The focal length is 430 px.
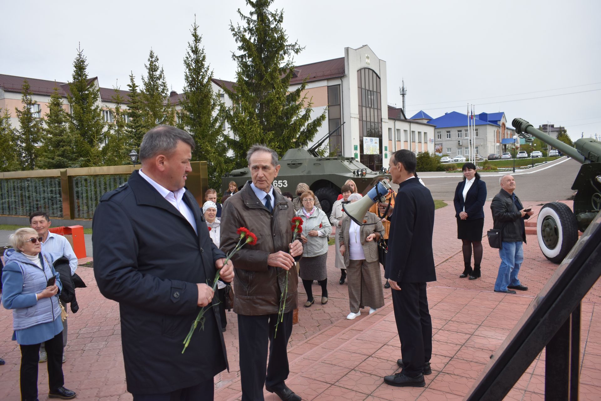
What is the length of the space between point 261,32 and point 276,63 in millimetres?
1635

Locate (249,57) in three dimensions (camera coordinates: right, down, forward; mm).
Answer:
(-2581, -7208, 21750)

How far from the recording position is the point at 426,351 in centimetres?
371

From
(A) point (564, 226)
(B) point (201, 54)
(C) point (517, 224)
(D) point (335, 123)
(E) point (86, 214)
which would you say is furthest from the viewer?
(D) point (335, 123)

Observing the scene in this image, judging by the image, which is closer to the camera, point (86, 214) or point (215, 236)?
point (215, 236)

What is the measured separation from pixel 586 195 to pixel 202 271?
7.17m

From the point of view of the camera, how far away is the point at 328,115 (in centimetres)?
3678

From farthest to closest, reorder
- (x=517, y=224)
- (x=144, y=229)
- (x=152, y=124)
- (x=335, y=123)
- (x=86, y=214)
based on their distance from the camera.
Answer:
(x=335, y=123) → (x=152, y=124) → (x=86, y=214) → (x=517, y=224) → (x=144, y=229)

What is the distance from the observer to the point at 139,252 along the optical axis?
6.64 feet

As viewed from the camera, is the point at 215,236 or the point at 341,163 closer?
the point at 215,236

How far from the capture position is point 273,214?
3.17 meters

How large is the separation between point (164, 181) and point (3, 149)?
2643cm

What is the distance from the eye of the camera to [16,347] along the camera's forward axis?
5.16 m

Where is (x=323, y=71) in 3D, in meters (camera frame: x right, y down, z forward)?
(2.01, -11.40, 38.25)

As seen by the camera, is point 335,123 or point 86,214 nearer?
point 86,214

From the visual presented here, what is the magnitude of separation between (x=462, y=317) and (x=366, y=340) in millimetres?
1331

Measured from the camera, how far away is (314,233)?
641 centimetres

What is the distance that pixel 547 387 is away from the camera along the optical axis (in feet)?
3.63

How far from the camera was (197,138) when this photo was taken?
21.6 m

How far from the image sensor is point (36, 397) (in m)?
3.57

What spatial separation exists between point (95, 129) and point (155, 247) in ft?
80.2

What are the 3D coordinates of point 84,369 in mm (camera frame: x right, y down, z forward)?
(-2222, 1741, 4445)

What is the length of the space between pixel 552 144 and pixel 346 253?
5.47 m
